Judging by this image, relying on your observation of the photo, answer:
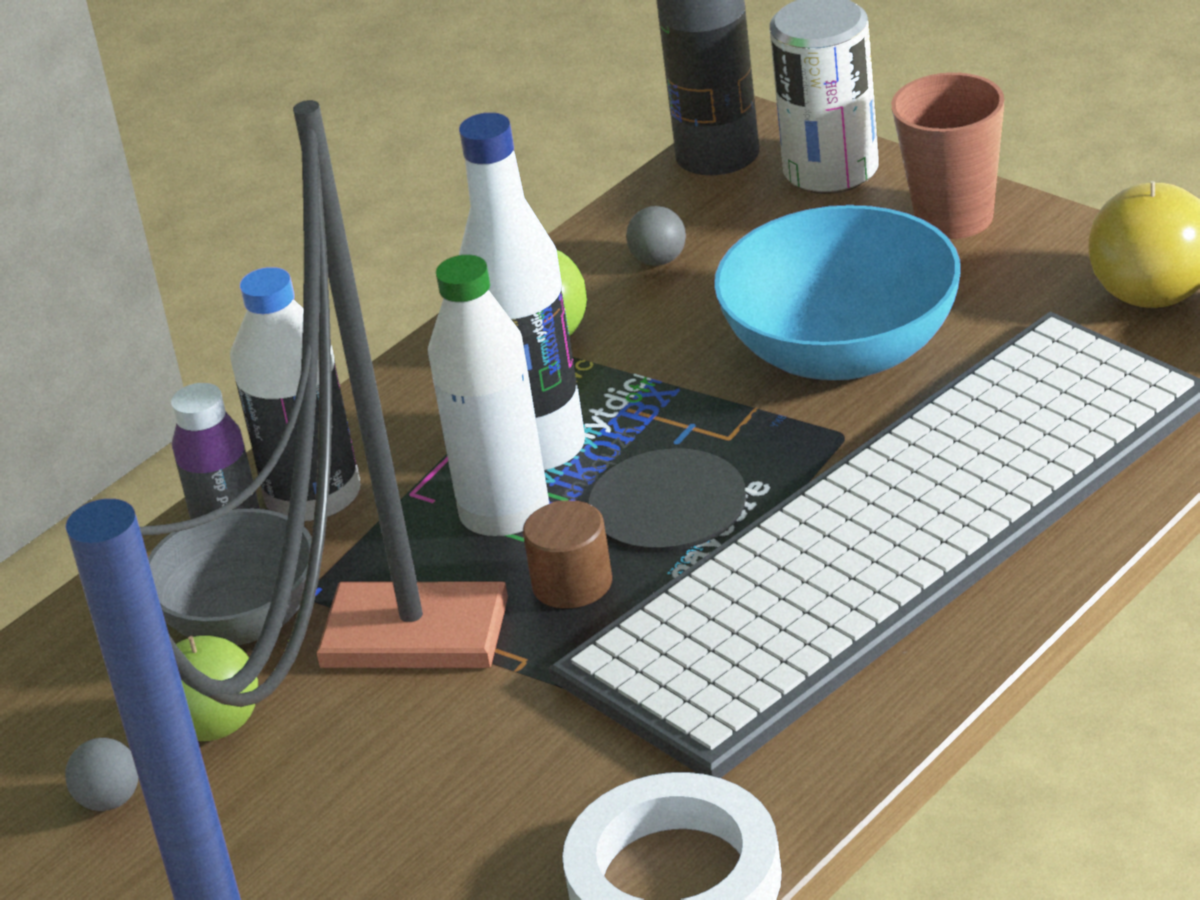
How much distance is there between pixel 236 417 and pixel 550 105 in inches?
29.21

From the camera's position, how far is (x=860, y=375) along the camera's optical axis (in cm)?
186.1

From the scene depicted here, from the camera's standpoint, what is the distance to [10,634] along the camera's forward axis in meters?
1.787

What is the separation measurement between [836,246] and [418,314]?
1766 mm

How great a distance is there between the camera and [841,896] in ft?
9.248

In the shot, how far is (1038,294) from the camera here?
193.8 cm

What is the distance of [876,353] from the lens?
183.5cm

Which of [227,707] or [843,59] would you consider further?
[843,59]

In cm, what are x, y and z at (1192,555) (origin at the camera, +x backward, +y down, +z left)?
(-314.7, 11.1, -62.2)

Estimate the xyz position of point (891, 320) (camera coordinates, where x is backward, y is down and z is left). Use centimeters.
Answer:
(-192.6, -8.3, -18.7)

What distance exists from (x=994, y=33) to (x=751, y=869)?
267.8cm

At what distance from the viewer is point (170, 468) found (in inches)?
137.22

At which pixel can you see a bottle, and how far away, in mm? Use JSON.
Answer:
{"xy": [522, 280], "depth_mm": 1769}

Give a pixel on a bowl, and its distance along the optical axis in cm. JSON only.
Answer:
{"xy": [838, 289], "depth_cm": 195.1}

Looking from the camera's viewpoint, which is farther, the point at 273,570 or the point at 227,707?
the point at 273,570

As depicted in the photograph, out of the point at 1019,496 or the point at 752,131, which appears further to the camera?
the point at 752,131

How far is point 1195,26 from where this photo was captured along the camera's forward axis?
4.001 m

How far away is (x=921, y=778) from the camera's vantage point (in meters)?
1.608

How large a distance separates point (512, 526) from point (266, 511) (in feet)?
0.483
